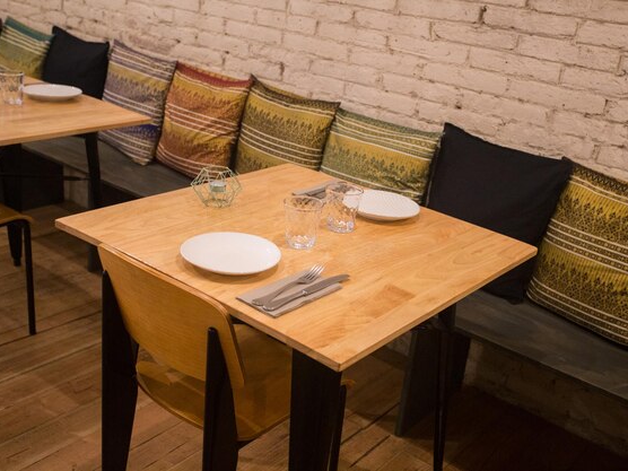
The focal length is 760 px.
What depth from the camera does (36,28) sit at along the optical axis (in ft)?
14.9

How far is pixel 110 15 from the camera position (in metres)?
4.13

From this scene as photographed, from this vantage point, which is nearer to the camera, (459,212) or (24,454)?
(24,454)

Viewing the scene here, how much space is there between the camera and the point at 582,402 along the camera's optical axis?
107 inches

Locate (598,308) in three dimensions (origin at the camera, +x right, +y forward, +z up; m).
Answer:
(0.91, 2.43, -0.23)

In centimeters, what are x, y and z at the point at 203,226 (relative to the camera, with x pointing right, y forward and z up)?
(-29, 204, 2)

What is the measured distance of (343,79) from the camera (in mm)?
3270

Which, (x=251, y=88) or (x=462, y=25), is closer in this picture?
(x=462, y=25)

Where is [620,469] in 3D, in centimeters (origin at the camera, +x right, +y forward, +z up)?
(104, 259, -79)

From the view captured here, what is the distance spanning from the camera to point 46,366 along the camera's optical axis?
2.77 m

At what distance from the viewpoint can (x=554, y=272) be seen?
2544 millimetres

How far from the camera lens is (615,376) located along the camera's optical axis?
2.24 m

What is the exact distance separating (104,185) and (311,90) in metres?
1.11

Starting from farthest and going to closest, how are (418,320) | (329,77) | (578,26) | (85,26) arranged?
(85,26), (329,77), (578,26), (418,320)

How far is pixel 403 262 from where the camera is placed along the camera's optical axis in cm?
195

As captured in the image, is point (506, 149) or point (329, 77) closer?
point (506, 149)

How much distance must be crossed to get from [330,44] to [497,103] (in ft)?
2.71

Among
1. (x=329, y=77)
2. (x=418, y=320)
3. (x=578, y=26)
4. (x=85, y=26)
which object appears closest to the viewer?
(x=418, y=320)

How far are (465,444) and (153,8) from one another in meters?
2.65

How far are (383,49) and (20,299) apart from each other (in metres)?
1.83

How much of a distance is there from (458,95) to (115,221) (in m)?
1.51

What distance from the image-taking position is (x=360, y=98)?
10.6 ft

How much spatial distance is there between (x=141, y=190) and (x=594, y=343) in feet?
6.37
